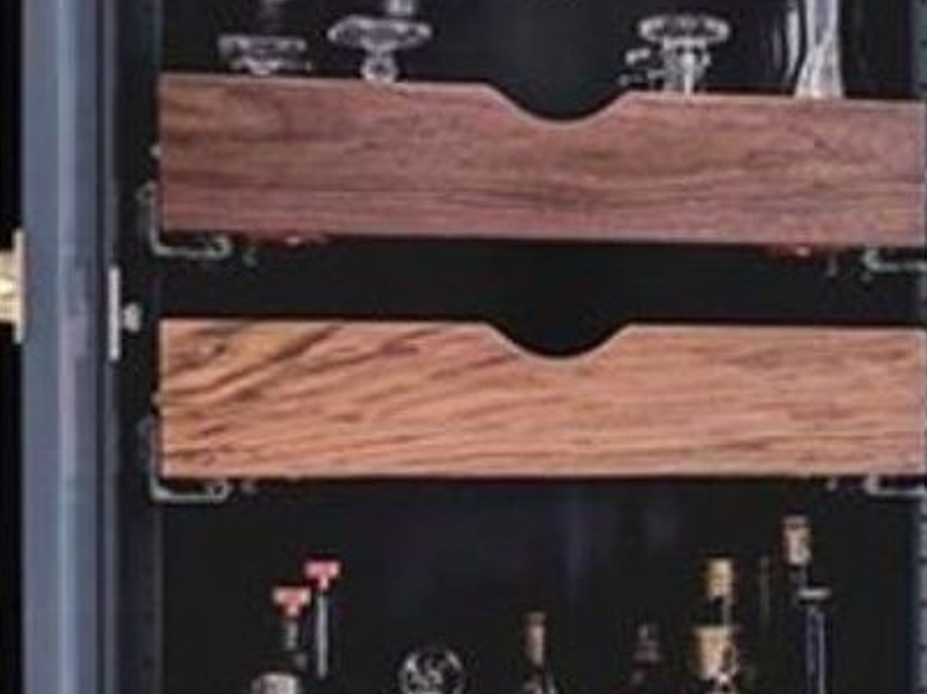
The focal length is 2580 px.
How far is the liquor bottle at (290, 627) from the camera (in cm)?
211.3
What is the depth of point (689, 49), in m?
2.201
